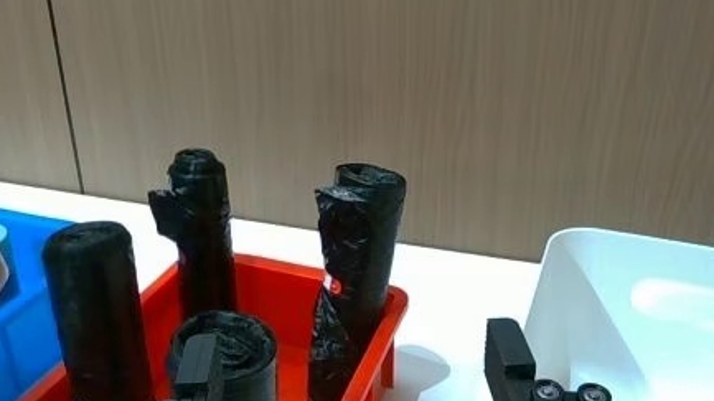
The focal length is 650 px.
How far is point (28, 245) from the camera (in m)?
0.55
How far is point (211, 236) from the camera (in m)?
0.45
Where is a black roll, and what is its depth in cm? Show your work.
Location: (89, 269)
Edges: (65, 361), (146, 349)
Size in pixels = √((146 − 65)² + (361 − 349)²) = 82 px
Physical size ≈ 4.2 cm
Depth = focal length × physical size / size in pixels = 650 × 4.2 / 82 = 33.3 cm
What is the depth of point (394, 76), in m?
0.59
